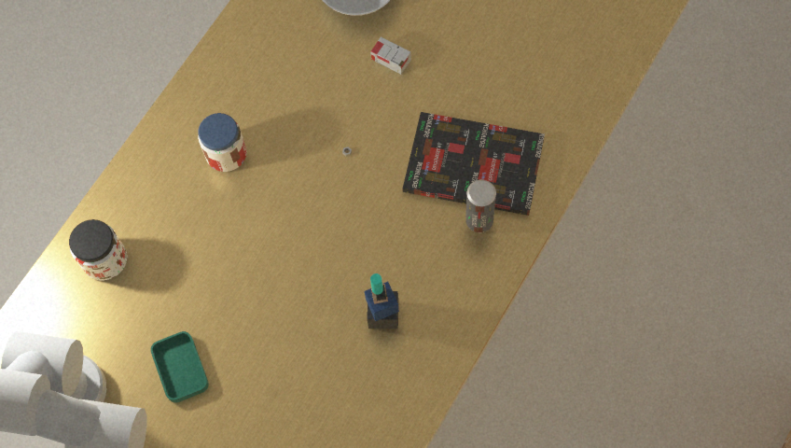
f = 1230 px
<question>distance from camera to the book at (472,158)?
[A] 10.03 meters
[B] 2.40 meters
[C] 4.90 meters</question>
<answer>B</answer>
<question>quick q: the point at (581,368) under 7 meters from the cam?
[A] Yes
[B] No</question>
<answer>A</answer>
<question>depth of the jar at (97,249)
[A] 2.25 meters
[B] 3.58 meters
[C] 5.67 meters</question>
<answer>A</answer>
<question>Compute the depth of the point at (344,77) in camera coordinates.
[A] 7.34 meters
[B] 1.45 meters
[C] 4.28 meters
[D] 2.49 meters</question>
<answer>D</answer>
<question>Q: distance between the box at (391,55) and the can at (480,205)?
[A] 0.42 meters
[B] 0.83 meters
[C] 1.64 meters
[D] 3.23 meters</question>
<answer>A</answer>
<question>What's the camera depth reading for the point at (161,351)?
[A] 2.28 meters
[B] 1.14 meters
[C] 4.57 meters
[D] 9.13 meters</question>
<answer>A</answer>
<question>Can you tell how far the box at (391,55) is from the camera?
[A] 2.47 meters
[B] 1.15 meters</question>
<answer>A</answer>
